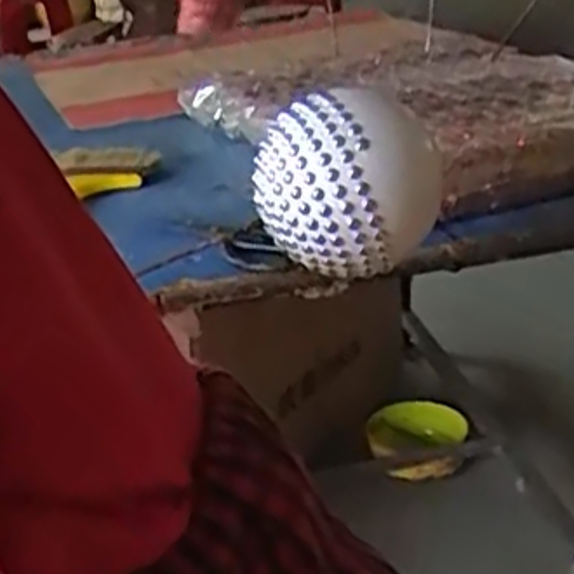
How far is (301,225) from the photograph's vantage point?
59.9cm

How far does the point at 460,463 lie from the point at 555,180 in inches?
33.92

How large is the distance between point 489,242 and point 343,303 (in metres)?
0.78

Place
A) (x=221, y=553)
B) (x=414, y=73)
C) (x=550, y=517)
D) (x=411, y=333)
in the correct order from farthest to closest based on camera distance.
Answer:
(x=411, y=333)
(x=550, y=517)
(x=414, y=73)
(x=221, y=553)

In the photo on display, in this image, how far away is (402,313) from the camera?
2.07 m

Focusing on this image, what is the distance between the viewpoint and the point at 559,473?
66.70 inches

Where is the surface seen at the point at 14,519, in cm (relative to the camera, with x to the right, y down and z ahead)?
(-5.5, 4.7, 20.5)

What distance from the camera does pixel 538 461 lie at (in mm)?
1729

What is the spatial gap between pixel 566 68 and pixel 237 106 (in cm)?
37.4

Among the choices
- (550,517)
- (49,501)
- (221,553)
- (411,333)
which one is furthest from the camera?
(411,333)

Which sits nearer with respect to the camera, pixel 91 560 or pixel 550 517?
pixel 91 560

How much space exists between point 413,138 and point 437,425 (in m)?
1.25

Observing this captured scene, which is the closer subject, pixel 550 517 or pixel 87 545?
pixel 87 545

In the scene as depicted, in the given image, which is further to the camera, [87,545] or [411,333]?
[411,333]

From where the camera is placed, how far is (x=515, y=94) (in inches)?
41.37

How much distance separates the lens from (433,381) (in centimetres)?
201.2

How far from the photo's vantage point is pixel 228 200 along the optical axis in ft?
3.76

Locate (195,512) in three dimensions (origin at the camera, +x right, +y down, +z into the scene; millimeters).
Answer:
(-22, 53, 241)

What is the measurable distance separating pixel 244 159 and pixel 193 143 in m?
0.13

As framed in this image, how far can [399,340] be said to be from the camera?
6.872ft

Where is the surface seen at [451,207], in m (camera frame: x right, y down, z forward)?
(0.142, -0.069, 0.874)

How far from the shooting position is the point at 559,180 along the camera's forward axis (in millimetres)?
903

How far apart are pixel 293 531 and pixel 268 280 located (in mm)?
595
